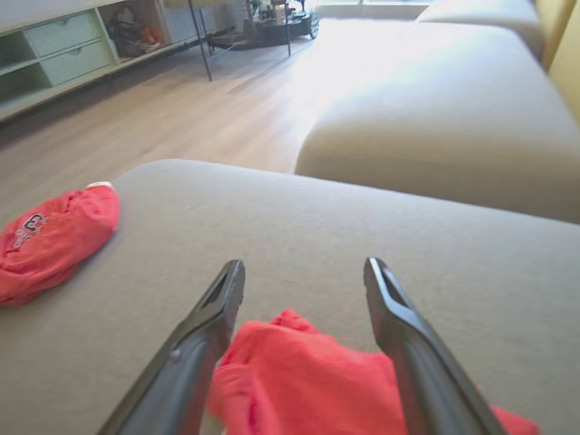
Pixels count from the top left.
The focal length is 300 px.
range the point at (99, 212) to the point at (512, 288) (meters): 0.474
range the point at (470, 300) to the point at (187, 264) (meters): 0.289
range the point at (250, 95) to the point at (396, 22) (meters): 2.196
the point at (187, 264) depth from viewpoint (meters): 0.333
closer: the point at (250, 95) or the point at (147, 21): point at (250, 95)
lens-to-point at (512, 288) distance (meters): 0.264
